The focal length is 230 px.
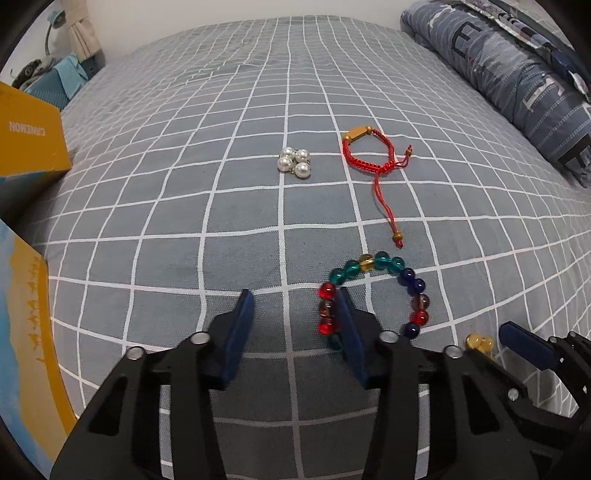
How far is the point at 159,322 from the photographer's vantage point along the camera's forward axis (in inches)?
4.19

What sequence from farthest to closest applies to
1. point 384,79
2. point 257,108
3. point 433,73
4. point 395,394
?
1. point 433,73
2. point 384,79
3. point 257,108
4. point 395,394

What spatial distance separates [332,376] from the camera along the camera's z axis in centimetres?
9.6

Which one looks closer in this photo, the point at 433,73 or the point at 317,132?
the point at 317,132

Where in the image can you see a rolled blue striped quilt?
(517, 81)

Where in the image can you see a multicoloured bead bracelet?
(413,284)

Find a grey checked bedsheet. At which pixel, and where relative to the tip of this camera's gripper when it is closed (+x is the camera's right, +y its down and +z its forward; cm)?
(147, 228), offset (-10.5, -4.5, 0.9)

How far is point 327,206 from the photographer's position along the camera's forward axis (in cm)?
14.7

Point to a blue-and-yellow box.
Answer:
[26,332]

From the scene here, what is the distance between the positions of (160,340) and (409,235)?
16.4cm

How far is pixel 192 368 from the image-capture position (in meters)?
0.059

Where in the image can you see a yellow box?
(29, 140)

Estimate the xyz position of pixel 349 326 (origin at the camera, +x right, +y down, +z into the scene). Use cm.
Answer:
(2.3, 3.5, 8.7)

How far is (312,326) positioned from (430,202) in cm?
12.8

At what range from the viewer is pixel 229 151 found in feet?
0.601

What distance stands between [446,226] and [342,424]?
0.480 feet

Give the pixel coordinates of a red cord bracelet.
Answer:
(369,155)

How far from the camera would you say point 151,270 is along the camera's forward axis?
0.401 ft

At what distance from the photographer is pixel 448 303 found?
0.368 feet

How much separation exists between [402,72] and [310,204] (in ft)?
1.631

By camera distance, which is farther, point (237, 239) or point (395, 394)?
point (237, 239)

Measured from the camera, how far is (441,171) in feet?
0.563

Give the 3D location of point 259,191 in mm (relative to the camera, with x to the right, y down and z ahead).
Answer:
(-24, -35, 154)
